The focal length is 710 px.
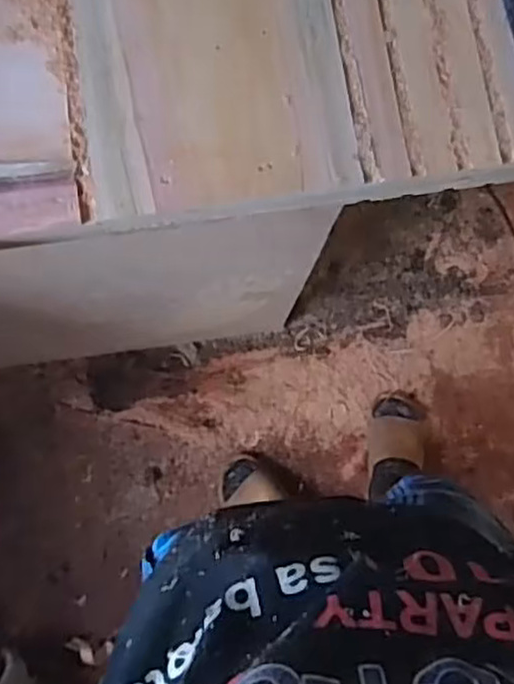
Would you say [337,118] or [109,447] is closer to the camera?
[337,118]

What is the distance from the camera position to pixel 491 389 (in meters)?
1.357

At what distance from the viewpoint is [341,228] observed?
135.2cm

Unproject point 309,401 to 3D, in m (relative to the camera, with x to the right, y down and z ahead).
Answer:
(0.100, 0.110, 1.351)

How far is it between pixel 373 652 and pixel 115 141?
0.325 meters

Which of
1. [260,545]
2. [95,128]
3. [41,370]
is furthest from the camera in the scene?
[41,370]

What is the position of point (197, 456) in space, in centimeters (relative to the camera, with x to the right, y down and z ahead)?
(-10.6, 20.6, 134.2)

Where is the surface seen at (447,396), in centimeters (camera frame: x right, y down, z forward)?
(36.5, 10.4, 134.7)

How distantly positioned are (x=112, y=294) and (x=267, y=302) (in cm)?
24.5

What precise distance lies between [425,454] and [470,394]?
15.0 centimetres

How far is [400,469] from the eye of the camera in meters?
1.257

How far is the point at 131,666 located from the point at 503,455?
1088 millimetres

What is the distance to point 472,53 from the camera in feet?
1.492

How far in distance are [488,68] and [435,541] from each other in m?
0.305

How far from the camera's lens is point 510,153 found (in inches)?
17.82

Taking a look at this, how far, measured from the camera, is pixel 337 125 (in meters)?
0.451

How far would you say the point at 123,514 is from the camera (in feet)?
4.310

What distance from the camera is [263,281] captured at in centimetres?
109.7

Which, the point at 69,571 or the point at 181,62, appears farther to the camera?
the point at 69,571

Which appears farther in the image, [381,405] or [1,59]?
[381,405]

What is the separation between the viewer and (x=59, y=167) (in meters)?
0.450

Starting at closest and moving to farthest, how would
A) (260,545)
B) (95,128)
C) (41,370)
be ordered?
(260,545) < (95,128) < (41,370)

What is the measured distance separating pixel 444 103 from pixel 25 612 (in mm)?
1112
